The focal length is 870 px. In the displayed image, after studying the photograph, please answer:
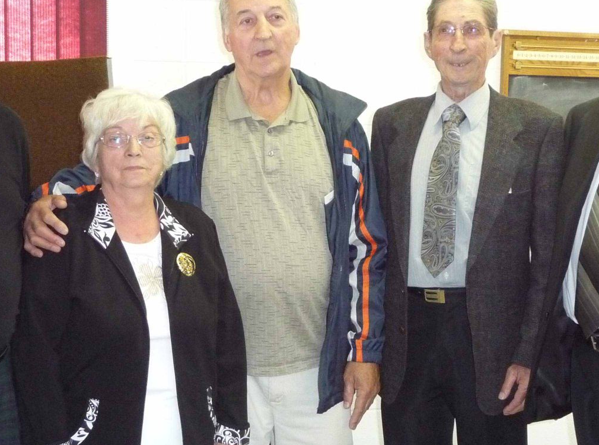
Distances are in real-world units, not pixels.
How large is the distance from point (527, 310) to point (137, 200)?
98 centimetres

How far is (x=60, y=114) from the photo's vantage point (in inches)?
110

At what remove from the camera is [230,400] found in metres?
1.91

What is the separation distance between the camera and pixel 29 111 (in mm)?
2795

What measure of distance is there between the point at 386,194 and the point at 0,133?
37.7 inches

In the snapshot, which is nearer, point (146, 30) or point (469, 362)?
point (469, 362)

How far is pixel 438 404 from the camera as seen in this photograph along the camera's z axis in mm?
2210

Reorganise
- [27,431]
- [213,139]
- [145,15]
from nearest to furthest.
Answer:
[27,431], [213,139], [145,15]

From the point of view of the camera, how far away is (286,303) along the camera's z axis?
2054 mm

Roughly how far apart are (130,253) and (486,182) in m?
0.88

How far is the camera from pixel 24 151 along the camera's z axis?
202 cm

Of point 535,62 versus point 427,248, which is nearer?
point 427,248

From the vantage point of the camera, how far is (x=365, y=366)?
7.05 feet

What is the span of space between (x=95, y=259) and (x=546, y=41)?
2505 mm

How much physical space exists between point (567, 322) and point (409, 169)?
0.54m

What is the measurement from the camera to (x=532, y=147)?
2148 millimetres

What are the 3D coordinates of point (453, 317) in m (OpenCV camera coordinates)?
(0.38, 0.23, 2.13)

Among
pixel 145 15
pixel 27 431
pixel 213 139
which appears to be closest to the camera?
pixel 27 431

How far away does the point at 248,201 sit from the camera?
6.75 feet

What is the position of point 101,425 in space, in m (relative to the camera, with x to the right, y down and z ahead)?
(-0.39, 0.40, 1.70)

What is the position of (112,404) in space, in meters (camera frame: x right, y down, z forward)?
(-0.37, 0.35, 1.69)

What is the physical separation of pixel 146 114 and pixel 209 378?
568mm

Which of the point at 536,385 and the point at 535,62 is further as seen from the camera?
the point at 535,62
